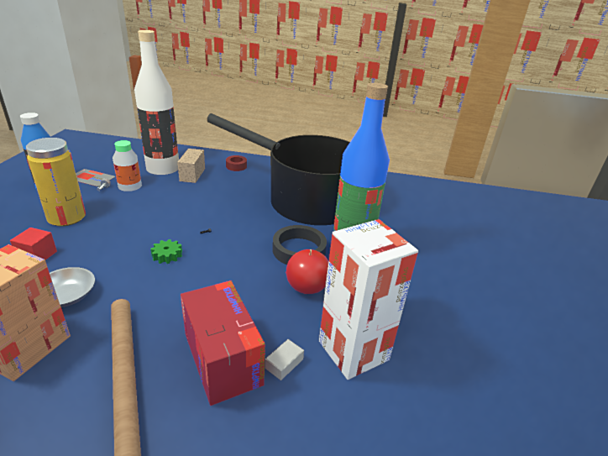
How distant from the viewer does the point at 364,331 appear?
19.83 inches

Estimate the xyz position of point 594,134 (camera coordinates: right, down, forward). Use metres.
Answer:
(1.502, -0.482, 2.152)

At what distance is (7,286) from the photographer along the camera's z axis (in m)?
0.469

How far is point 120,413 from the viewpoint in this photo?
1.514 ft

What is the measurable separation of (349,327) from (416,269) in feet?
0.931

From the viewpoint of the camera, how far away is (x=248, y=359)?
1.603ft

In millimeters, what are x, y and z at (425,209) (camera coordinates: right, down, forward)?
(269, -41, 928)

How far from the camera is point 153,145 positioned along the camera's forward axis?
94.1 cm

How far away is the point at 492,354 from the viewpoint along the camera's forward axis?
595 millimetres

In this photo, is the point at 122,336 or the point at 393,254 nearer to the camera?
the point at 393,254

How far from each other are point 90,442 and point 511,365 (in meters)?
0.532

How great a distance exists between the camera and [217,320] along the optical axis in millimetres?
513

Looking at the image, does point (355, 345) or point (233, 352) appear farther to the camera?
point (355, 345)

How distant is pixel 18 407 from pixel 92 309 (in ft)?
0.520

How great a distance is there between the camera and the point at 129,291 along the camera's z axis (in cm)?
65.3

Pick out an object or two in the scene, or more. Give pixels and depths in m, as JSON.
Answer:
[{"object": "gear", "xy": [166, 251], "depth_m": 0.718}, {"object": "bottle", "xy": [126, 167], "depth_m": 0.878}]

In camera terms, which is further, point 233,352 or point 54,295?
point 54,295

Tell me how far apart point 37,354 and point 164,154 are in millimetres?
534
